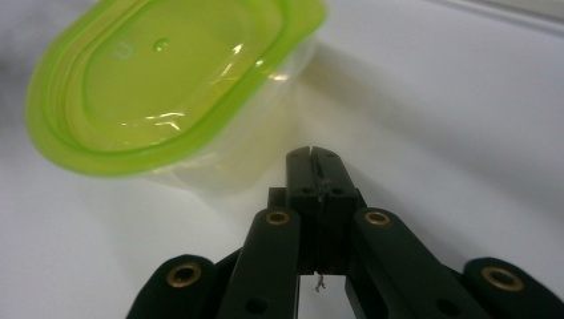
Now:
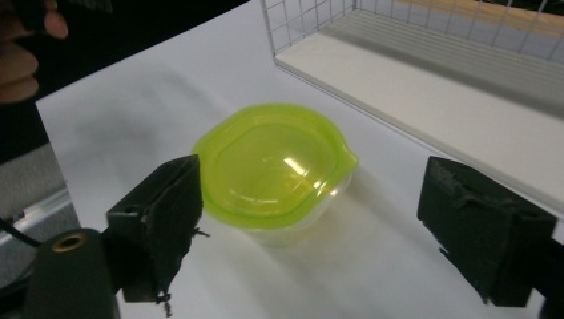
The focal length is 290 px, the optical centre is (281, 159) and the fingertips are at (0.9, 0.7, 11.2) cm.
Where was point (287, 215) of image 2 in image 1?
[198, 129]
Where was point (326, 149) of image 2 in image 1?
[266, 5]
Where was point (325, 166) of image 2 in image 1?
[265, 34]
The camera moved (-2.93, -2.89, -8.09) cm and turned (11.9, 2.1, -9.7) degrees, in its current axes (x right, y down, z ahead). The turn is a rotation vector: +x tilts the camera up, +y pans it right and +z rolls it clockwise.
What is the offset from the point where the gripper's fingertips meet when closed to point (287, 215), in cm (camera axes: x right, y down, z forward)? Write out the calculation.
In image 1: (198, 129)
Lens distortion: small
Corrected for the turn = (198, 129) rotated by (-11.9, -2.1, 9.7) degrees = (188, 175)
Parallax in x = 188 - 287 = -99 px
Pixels from centre = 188 - 281 = -93 px
Depth = (focal length * move right - pixels from centre * move ahead) / parallax = (290 * (-2.93) - (-93) * (-8.09)) / (-99) = (-849.7 - 752.37) / (-99) = -1602.07 / (-99) = 16.2 cm
Right of the camera = (x - centre x) * depth / focal length = (287 - 281) * 16.2 / 290 = 0.3 cm
Down from the camera = (y - centre y) * depth / focal length = (215 - 159) * 16.2 / 290 = 3.1 cm
Offset = (right, down, depth) - fingertips = (0.3, 3.1, 16.2) - (0.9, 0.7, 11.2) = (-0.6, 2.4, 5.0) cm
Would the fingertips close on that exact spot? no
